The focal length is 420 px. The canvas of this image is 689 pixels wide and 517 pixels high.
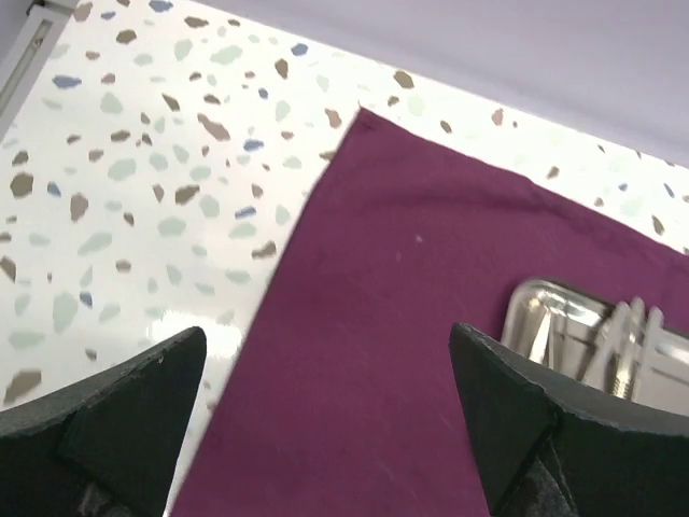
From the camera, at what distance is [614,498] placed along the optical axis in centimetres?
6.1

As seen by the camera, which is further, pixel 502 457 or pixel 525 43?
pixel 525 43

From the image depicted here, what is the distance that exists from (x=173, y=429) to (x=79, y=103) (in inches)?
11.94

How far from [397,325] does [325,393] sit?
0.237 ft

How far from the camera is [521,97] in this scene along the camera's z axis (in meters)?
0.397

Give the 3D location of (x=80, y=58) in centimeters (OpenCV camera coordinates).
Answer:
(-21.3, -15.9, 32.5)

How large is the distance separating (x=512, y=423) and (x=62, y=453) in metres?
0.090

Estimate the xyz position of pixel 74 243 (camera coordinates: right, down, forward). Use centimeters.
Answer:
(-19.3, -1.3, 29.0)

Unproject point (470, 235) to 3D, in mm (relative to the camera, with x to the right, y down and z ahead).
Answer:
(98, -22, 346)

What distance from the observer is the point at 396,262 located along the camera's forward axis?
32.8 cm

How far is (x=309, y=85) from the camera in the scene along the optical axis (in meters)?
0.357

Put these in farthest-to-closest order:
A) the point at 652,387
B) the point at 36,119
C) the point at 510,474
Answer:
the point at 652,387, the point at 36,119, the point at 510,474

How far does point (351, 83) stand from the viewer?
36.5cm

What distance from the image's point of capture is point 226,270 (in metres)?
0.304

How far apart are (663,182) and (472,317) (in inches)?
9.97

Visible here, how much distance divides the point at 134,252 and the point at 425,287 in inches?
8.50

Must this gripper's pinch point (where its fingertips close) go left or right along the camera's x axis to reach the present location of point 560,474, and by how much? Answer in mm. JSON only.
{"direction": "right", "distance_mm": 46}

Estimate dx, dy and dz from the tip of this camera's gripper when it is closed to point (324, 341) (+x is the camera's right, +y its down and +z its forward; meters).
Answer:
(-0.011, 0.033, 0.154)

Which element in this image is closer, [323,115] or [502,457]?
[502,457]

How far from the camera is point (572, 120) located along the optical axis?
40.3 centimetres

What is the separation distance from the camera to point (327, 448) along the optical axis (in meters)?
0.284

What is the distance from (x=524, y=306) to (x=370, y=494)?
0.182 metres

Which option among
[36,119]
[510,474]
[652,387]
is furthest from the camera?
[652,387]

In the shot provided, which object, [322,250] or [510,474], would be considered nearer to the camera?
[510,474]

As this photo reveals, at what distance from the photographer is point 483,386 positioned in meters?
0.114

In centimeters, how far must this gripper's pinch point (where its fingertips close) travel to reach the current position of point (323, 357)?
15.7

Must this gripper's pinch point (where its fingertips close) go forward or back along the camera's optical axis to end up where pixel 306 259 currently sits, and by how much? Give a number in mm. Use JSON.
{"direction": "forward", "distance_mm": 167}
